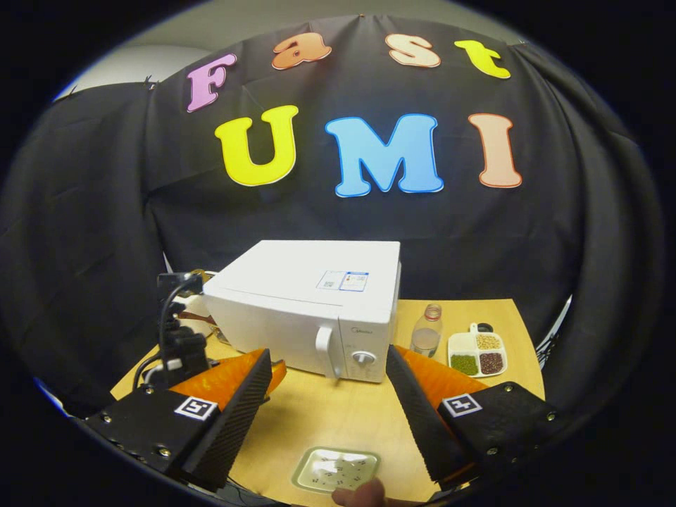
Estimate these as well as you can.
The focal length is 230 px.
Estimate how far from the lens the surface at [147, 224] is. (in millimetres) A rough figure will do. Return JSON.
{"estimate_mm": 734}
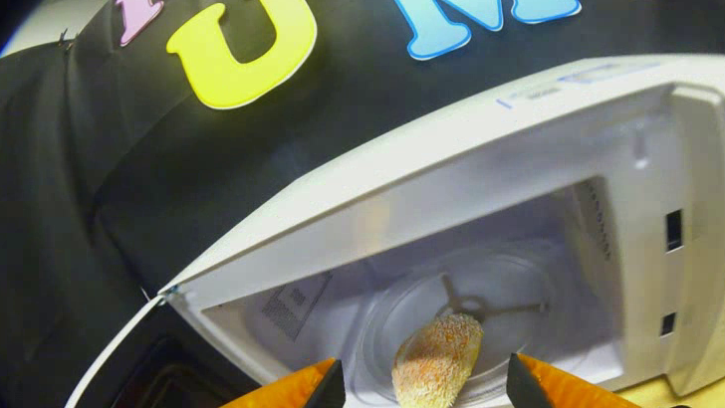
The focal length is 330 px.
Estimate how far from the lens the surface at [193, 271] is. (in millimetres) A rough figure will do. Return JSON.
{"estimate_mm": 198}
